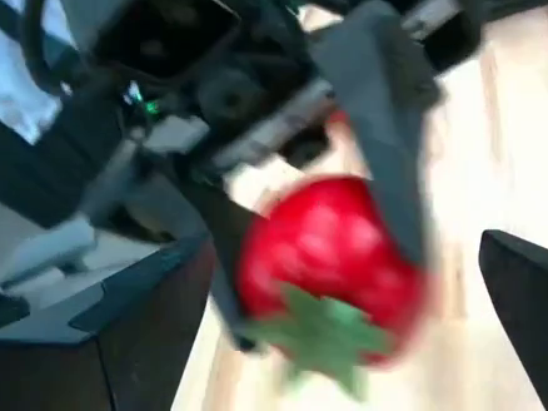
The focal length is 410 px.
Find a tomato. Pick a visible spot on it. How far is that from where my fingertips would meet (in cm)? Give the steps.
Where the fingertips would meet: pixel (358, 252), depth ≈ 10.9 cm
Tomato: pixel (322, 249), depth ≈ 11.9 cm
Ahead = object depth − fingertip depth = 11.9 − 10.9 = 1.0 cm
Right of the fingertips ≈ -1.0 cm
Down from the fingertips ≈ 0.1 cm
Total distance = √(ahead² + right² + down²) = √(1.0² + (-1.0)² + 0.1²) = 1.4 cm
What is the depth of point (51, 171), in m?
2.213
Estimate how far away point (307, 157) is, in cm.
19.2
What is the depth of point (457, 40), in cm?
16.1
